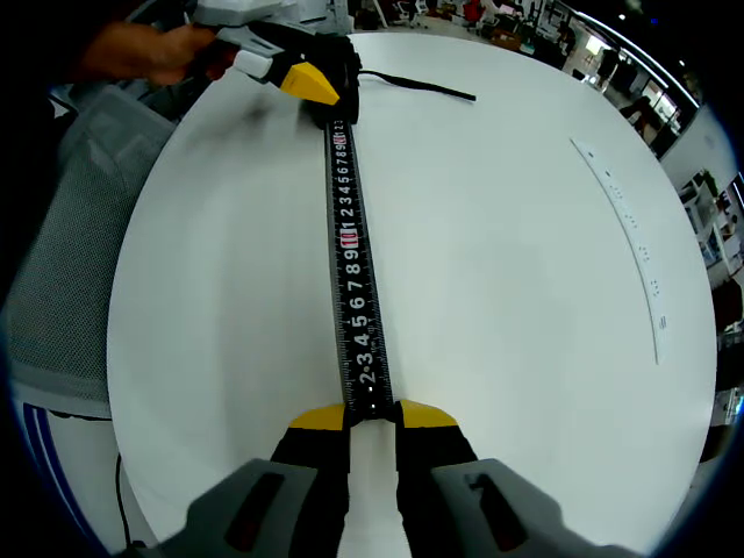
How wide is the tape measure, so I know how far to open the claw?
About 22 mm.
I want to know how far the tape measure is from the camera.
About 117 mm.
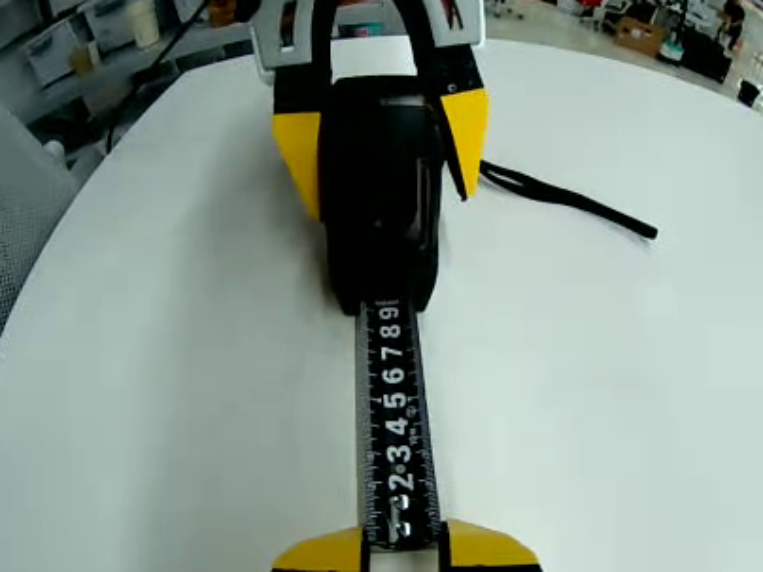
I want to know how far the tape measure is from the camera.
About 117 mm.
